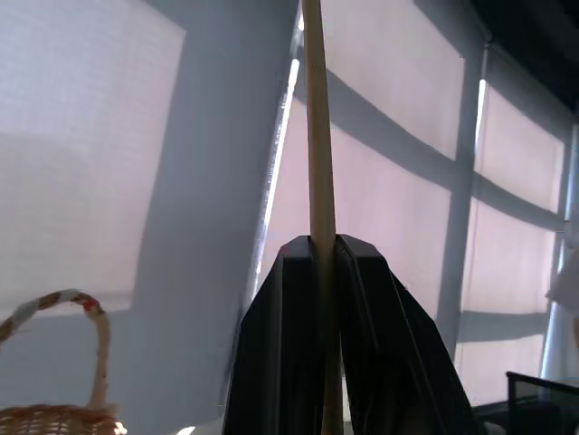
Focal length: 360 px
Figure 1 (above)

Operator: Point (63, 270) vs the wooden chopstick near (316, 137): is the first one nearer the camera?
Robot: No.
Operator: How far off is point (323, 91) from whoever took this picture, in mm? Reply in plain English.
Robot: From where the picture was taken, point (323, 91) is about 99 millimeters away.
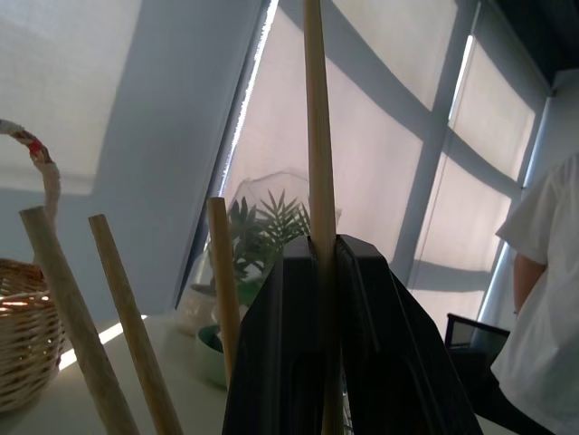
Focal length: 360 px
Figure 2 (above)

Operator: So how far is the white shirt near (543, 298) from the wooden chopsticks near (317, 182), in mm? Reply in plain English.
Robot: Measured point to point, the white shirt near (543, 298) and the wooden chopsticks near (317, 182) are 921 millimeters apart.
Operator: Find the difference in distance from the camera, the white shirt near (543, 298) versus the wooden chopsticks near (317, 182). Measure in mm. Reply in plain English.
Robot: Depth-wise, the white shirt near (543, 298) exceeds the wooden chopsticks near (317, 182) by 702 millimeters.
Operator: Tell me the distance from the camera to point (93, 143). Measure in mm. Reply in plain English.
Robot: In this image, the depth of point (93, 143) is roughly 733 millimeters.
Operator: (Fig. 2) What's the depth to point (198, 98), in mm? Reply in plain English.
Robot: Point (198, 98) lies at roughly 879 millimeters from the camera.
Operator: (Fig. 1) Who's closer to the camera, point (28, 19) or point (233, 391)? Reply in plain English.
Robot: For point (28, 19) versus point (233, 391), closer to the camera is point (233, 391).
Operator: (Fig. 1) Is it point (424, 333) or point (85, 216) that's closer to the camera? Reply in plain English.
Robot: From the camera's viewpoint, the closer of point (424, 333) and point (85, 216) is point (424, 333).
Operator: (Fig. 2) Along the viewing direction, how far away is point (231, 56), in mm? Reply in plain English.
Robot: Point (231, 56) sits 913 millimeters from the camera.
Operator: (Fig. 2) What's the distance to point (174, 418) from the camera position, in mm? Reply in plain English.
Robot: The photo places point (174, 418) at a depth of 115 millimeters.
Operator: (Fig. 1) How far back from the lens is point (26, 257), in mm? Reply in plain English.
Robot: Relative to the camera, point (26, 257) sits at a depth of 645 millimeters.
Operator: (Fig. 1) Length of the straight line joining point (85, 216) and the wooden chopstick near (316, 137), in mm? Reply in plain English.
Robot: The Euclidean distance from point (85, 216) to the wooden chopstick near (316, 137) measures 745 millimeters.
